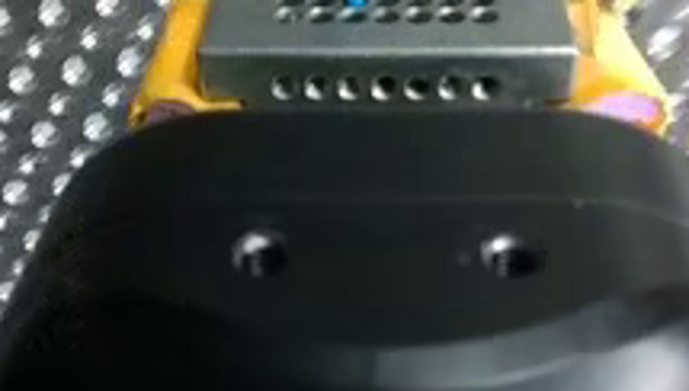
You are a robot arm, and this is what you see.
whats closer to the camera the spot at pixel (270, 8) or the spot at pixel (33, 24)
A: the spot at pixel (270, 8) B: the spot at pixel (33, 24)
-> A
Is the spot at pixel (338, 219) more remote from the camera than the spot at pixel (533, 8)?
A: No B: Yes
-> A
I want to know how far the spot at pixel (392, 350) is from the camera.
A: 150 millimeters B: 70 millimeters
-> B
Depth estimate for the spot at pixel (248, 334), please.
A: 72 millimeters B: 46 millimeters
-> A
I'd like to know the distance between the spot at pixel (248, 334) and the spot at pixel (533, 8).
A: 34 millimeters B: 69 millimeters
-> B
